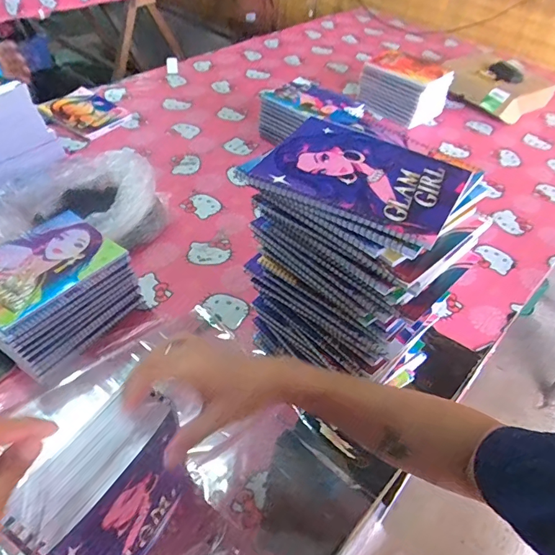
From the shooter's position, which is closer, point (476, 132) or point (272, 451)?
point (272, 451)

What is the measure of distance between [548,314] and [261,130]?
5.640 feet

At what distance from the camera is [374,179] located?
46.2cm

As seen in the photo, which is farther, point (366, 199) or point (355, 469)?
point (355, 469)

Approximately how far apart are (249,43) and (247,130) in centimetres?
62.5

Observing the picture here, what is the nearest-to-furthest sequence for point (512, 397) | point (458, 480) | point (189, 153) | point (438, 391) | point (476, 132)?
point (458, 480) < point (438, 391) < point (189, 153) < point (476, 132) < point (512, 397)

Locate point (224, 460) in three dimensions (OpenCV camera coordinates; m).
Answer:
(-0.070, 0.240, 0.590)

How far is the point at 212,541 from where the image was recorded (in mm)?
536

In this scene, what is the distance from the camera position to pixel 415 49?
1.843 meters

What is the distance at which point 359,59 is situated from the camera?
162.8 centimetres

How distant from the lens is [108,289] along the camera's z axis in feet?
2.261

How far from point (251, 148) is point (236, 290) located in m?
0.495

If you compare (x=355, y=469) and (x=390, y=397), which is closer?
(x=390, y=397)

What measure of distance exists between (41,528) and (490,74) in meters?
1.635

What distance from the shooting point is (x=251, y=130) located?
46.27 inches

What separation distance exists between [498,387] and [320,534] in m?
1.572

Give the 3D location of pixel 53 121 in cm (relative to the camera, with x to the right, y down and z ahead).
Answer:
(-57.1, -39.6, 114.7)

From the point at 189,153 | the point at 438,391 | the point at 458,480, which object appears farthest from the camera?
the point at 189,153

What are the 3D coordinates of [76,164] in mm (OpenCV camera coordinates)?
(-406, -228, 907)

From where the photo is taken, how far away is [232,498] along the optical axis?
566 millimetres

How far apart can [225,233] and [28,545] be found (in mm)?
630

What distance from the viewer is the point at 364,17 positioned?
5.948 ft

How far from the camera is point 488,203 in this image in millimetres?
1060
